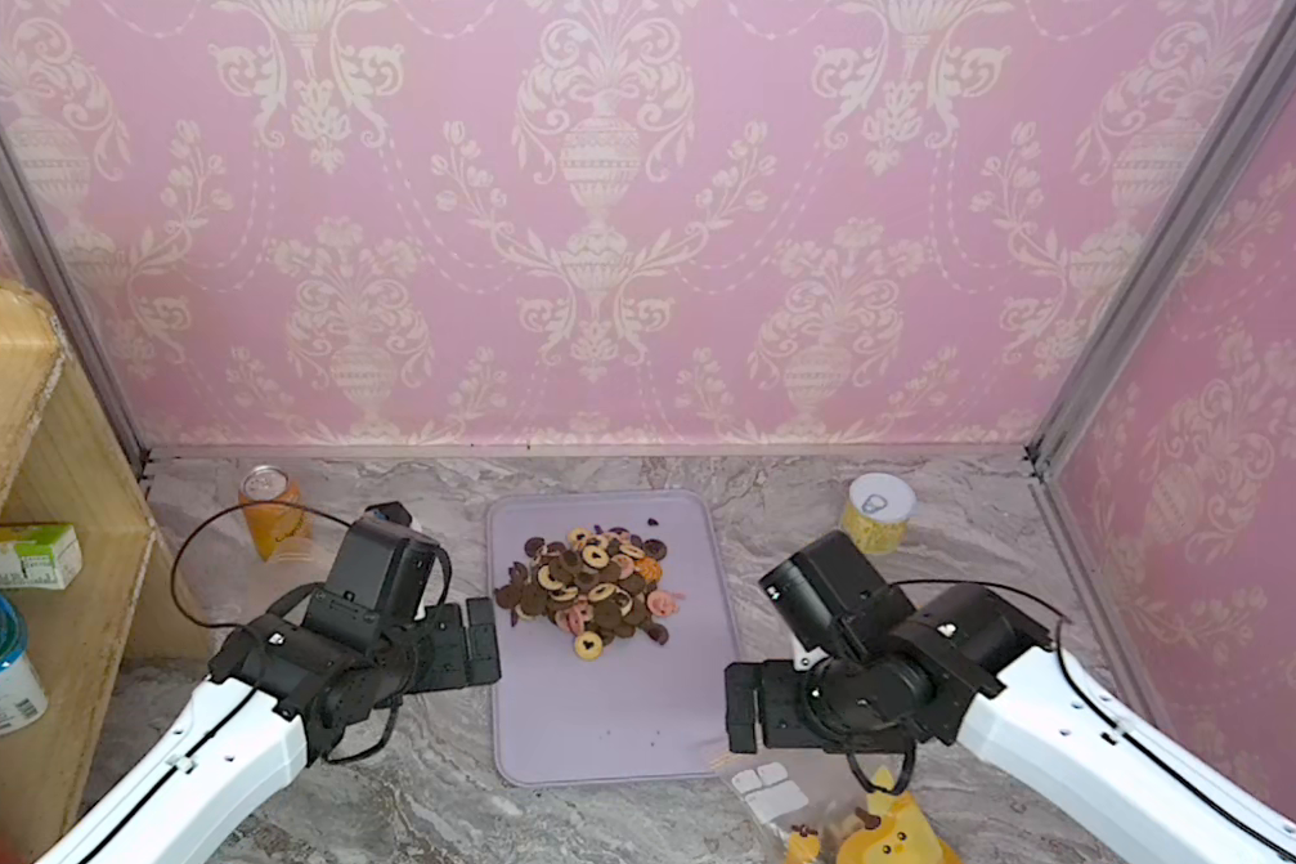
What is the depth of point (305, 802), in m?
0.936
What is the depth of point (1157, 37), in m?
0.863
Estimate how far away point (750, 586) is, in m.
1.099
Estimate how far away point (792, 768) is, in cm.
90.7
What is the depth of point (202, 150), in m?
0.953
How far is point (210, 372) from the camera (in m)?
1.178
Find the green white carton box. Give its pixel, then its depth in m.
(40, 556), 0.794 m
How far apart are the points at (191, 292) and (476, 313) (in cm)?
32.3
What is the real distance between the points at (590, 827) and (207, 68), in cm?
80.0
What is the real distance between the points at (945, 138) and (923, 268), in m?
0.153
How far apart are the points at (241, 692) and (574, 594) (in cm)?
56.3
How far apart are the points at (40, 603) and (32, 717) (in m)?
0.124
